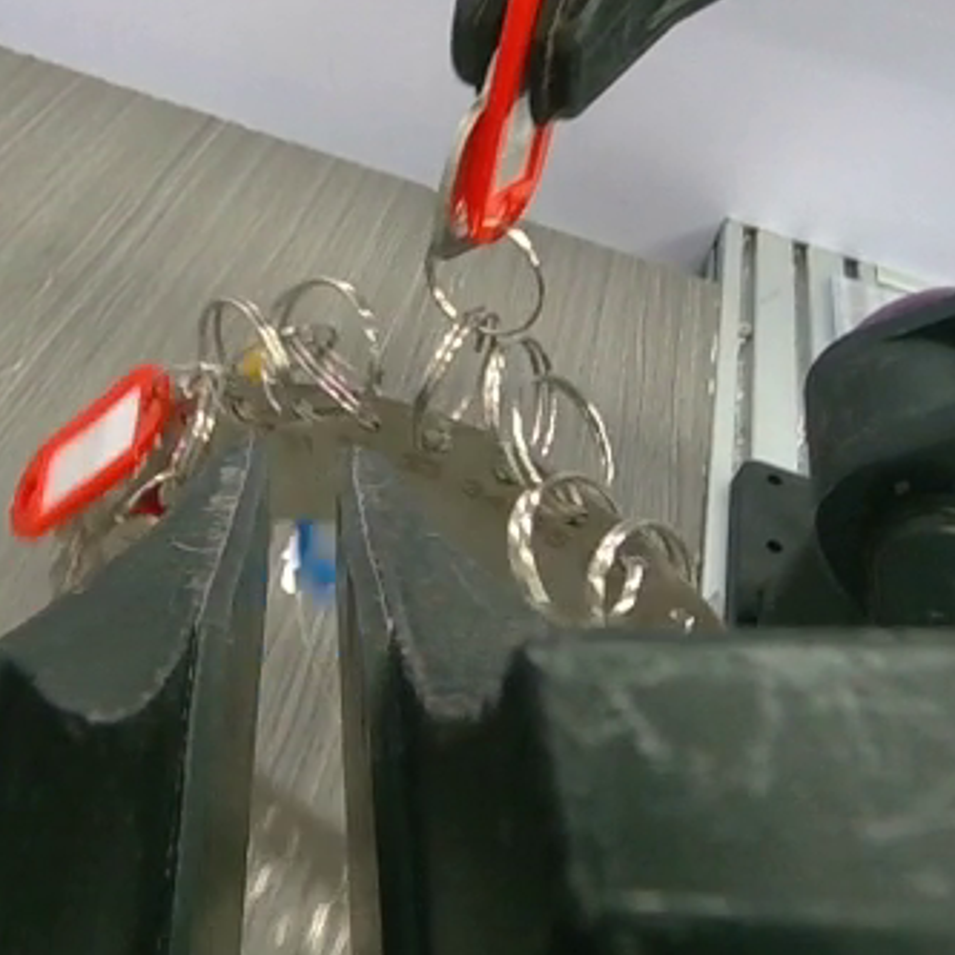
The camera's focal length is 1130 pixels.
- How far ahead of your fingertips is the red plastic tag at (509, 73), counting only the way the gripper faces? A rough figure will do.
- 2 cm
- Left or right of the gripper: the red plastic tag at (509, 73)?
a. left
b. right
- b
